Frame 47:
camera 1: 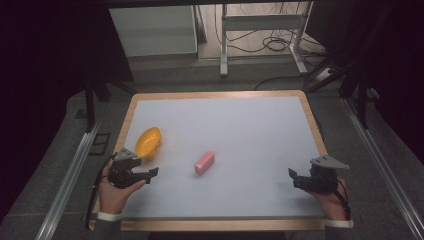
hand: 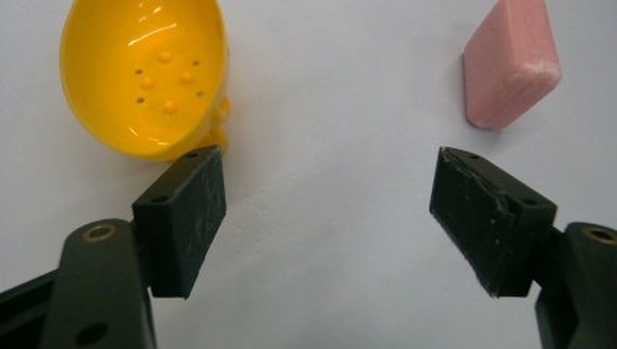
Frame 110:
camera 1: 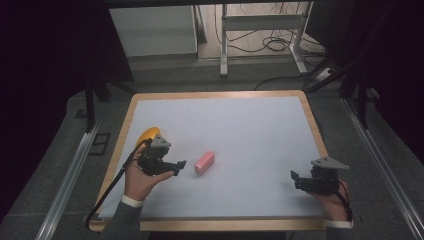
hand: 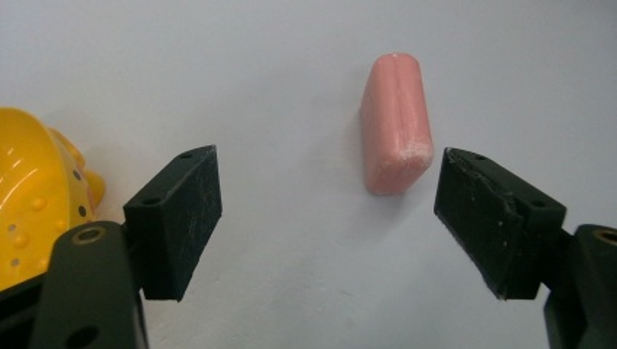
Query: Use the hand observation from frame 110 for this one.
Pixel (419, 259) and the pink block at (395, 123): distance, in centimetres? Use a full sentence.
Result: Measured in 3D, the distance from pixel (419, 259) to the pink block at (395, 123) is 8.7 centimeters.
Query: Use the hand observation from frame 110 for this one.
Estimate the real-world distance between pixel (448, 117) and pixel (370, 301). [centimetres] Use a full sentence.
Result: Pixel (448, 117) and pixel (370, 301) are 14.7 centimeters apart.
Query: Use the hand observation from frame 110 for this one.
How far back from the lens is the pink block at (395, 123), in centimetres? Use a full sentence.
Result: As far as I can tell, the pink block at (395, 123) is 17.2 centimeters from the camera.
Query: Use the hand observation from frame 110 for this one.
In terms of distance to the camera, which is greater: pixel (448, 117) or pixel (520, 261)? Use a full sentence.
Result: Between pixel (448, 117) and pixel (520, 261), the more distant from the lens is pixel (448, 117).
